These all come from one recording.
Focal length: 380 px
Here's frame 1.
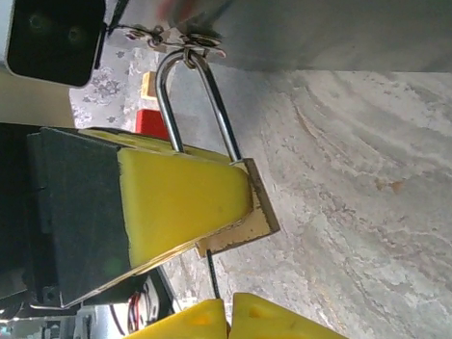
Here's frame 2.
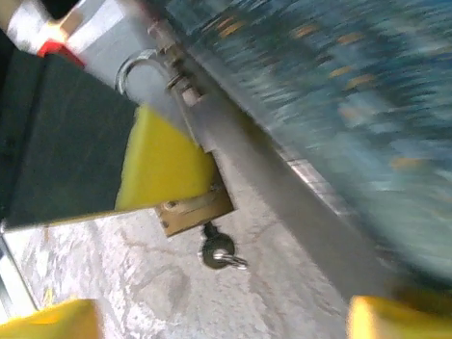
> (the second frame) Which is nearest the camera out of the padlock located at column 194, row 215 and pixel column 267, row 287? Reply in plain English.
The padlock located at column 194, row 215 is closer to the camera.
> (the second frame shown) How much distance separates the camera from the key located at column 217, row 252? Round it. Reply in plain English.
Somewhere near 15 centimeters.
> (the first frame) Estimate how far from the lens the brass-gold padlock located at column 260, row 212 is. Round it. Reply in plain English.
Roughly 12 centimeters from the viewpoint.
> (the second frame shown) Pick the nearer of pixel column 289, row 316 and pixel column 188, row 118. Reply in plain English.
Looks like pixel column 188, row 118.
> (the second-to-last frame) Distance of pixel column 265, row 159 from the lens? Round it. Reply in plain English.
Pixel column 265, row 159 sits about 21 centimeters away.
